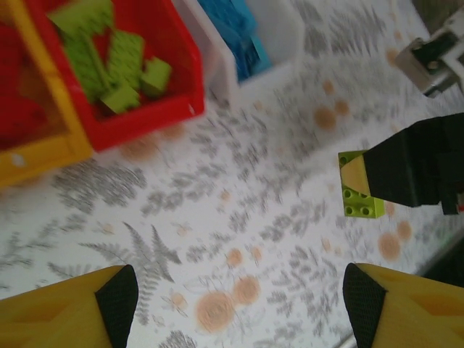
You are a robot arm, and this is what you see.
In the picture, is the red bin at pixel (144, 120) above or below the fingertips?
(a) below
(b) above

b

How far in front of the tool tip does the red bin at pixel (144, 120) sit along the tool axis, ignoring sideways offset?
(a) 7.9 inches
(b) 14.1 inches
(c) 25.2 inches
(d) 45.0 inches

a

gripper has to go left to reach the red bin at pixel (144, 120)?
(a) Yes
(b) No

a

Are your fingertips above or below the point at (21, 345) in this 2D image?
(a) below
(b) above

b

